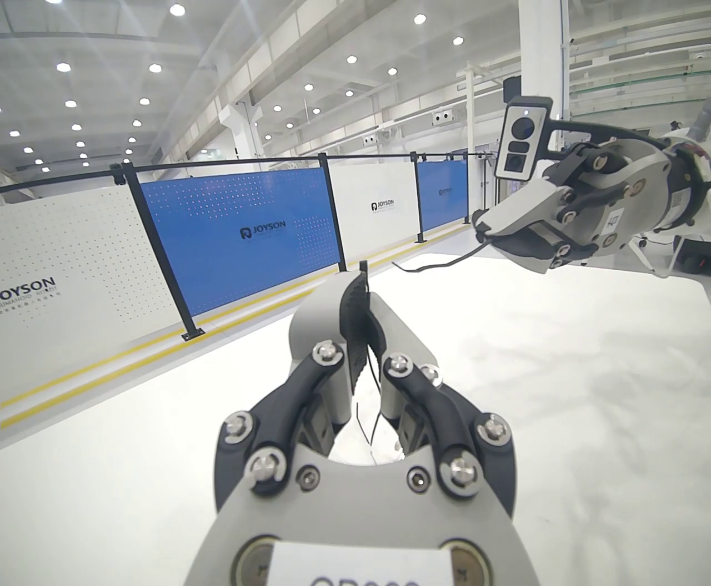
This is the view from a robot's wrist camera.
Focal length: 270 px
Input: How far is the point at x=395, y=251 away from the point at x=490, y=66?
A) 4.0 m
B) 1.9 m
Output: A
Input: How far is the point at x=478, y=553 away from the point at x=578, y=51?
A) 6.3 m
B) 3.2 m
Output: A
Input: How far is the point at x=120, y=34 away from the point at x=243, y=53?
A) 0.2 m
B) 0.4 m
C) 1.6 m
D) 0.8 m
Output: C
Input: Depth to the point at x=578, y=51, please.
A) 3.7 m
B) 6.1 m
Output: A
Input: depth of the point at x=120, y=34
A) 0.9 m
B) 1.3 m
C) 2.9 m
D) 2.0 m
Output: C
